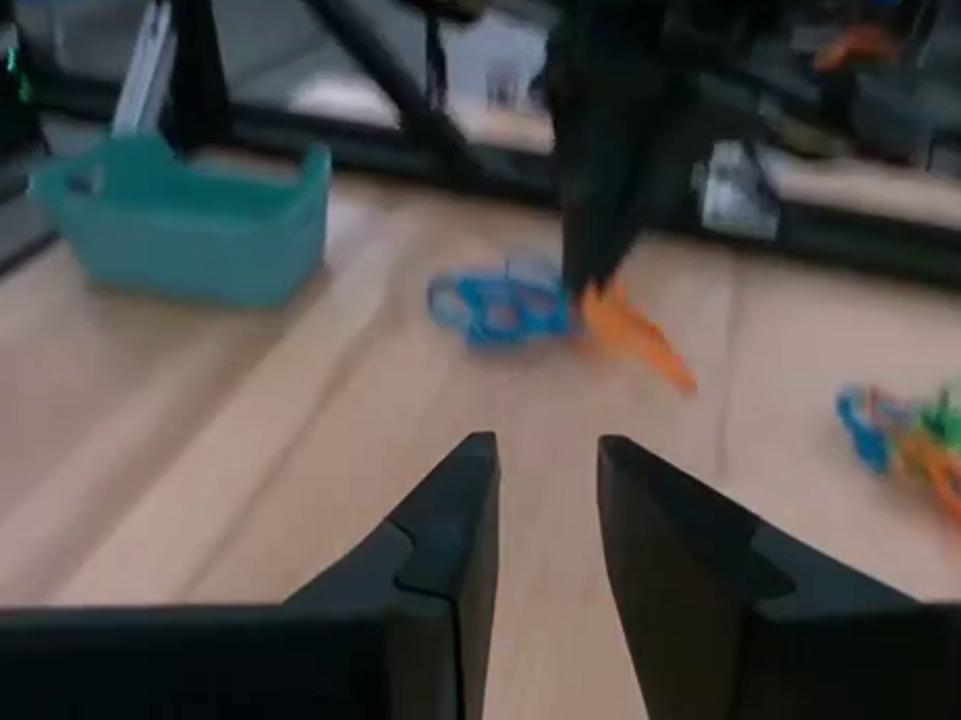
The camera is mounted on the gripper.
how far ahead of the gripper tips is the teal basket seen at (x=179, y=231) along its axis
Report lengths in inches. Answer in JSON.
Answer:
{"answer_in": 9.9}
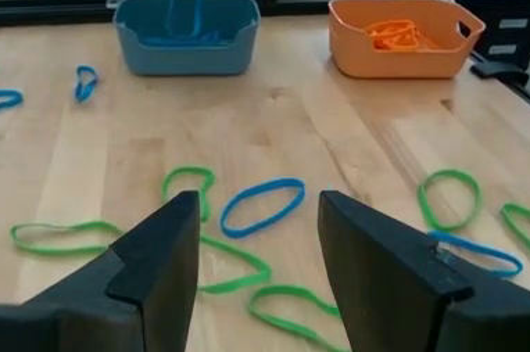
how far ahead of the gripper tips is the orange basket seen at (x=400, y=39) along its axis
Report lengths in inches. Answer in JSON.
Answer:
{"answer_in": 15.9}
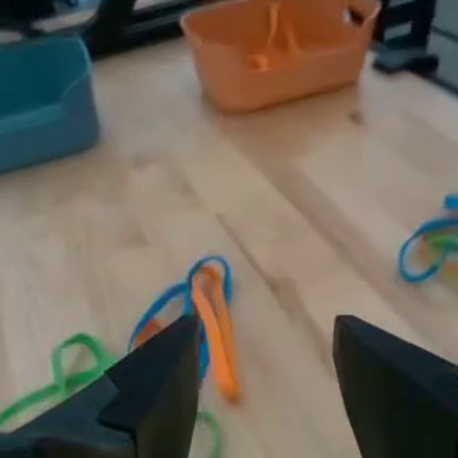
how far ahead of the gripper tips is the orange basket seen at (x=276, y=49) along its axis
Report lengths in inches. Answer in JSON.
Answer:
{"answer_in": 15.3}
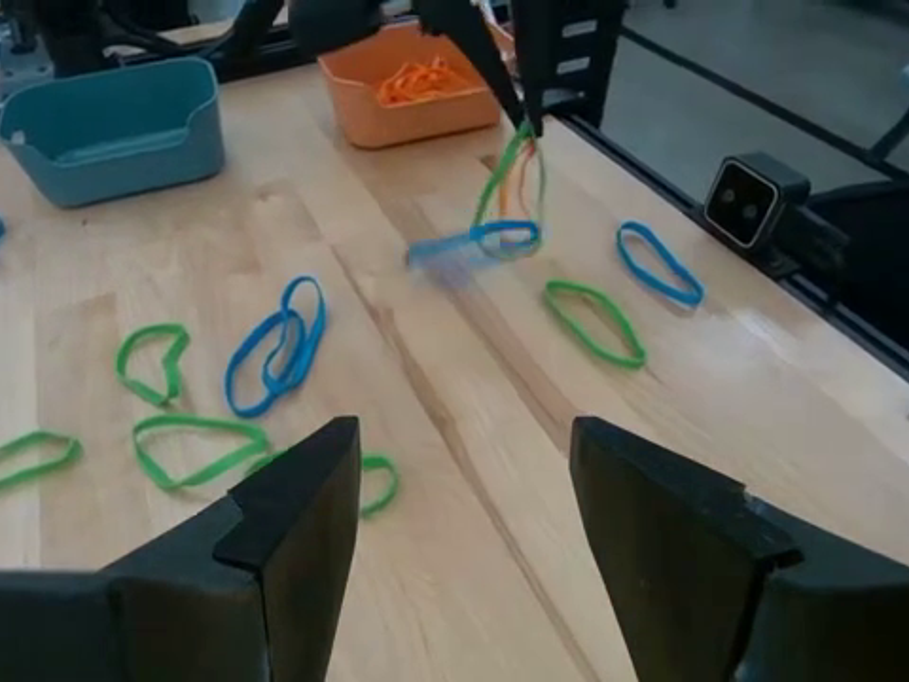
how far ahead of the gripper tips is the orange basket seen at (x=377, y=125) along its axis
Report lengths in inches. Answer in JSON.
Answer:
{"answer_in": 16.3}
